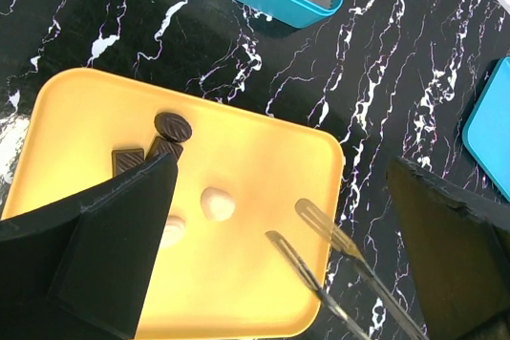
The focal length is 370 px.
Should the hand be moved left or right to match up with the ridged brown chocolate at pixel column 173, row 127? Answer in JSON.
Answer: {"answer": "left"}
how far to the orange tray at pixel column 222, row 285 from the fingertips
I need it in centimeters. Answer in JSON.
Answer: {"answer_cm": 27.1}
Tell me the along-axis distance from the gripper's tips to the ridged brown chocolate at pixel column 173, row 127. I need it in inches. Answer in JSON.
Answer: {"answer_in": 5.1}
